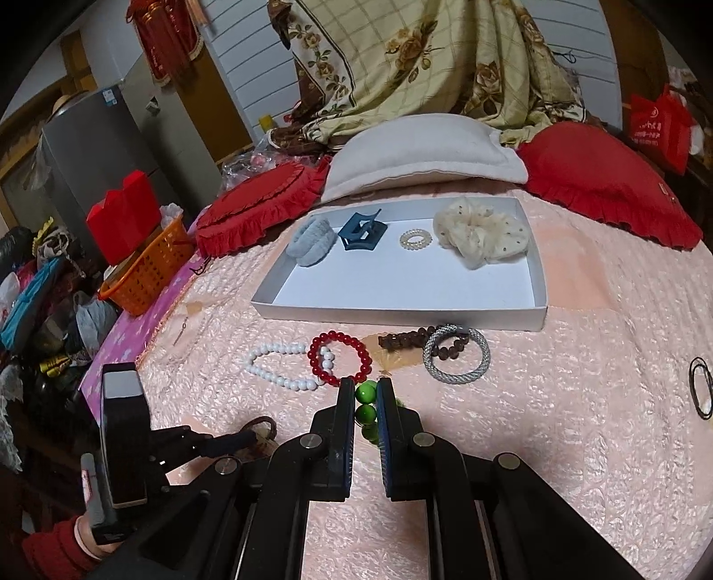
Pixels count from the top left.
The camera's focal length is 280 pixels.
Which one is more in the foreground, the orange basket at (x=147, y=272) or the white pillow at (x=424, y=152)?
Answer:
the white pillow
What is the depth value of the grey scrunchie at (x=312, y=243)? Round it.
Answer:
38 centimetres
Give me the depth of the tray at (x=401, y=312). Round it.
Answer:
25 centimetres
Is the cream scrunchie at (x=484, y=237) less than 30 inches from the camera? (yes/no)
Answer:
yes
